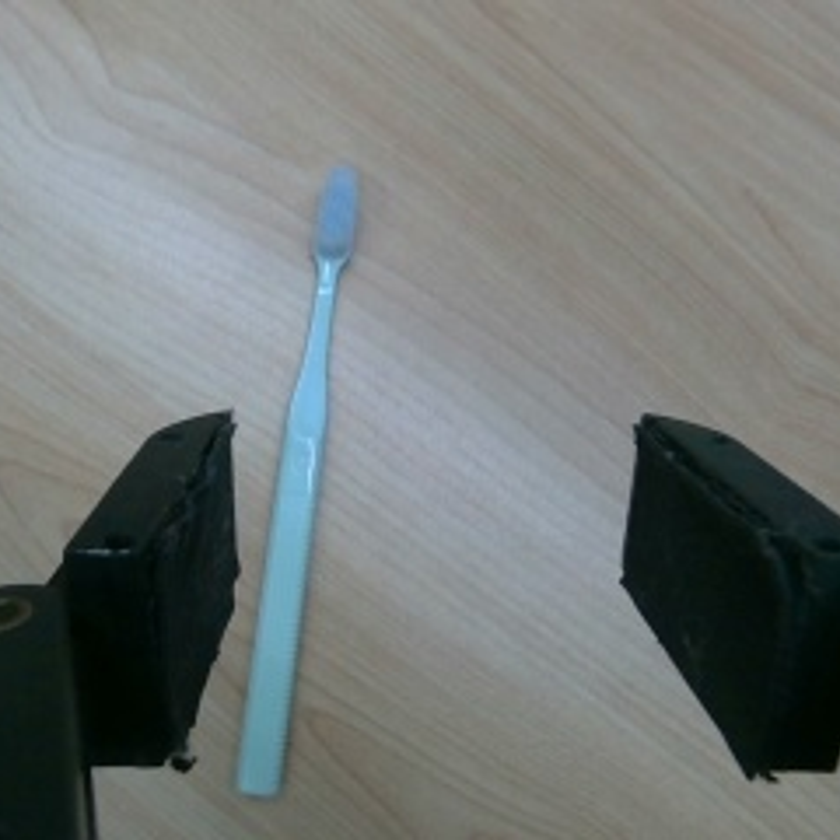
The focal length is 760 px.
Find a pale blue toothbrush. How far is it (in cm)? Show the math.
Pixel: (299, 474)
Endpoints: (257, 796), (340, 165)
Size in pixels = √((340 - 257)² + (796 - 165)²) = 636 px
Physical size ≈ 19.0 cm
Depth = focal length · physical size / size in pixels = 760 · 19.0 / 636 = 22.7 cm
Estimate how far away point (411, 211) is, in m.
0.249
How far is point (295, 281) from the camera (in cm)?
24.1
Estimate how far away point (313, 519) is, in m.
0.228
